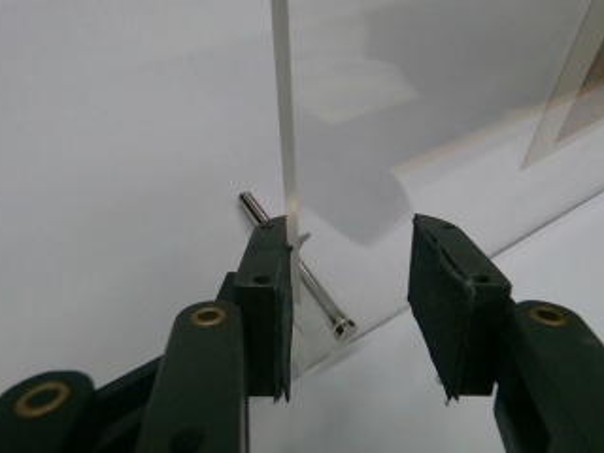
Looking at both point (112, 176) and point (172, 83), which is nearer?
point (112, 176)

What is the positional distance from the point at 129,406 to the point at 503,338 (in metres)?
0.064

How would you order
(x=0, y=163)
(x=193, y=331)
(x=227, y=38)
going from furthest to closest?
(x=227, y=38), (x=0, y=163), (x=193, y=331)

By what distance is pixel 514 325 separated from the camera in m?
0.068

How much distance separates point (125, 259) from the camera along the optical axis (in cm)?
14.5

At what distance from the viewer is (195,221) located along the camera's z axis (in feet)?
0.513

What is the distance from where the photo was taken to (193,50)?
0.214m

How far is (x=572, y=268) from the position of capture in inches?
6.33

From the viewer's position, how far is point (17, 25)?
0.212m

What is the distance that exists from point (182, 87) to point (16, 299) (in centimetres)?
11.6

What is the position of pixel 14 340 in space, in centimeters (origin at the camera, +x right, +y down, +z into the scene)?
(-8.8, 3.5, 12.7)

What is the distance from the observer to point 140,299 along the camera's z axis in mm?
138

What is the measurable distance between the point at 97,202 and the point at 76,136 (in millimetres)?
38

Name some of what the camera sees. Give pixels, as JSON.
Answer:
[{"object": "metal pin", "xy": [321, 301]}]

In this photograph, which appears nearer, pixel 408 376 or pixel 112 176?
pixel 408 376

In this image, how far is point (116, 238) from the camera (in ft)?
0.490

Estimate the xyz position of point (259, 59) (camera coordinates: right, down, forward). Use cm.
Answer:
(-2.2, -8.8, 21.5)

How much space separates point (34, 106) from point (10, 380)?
0.393 ft
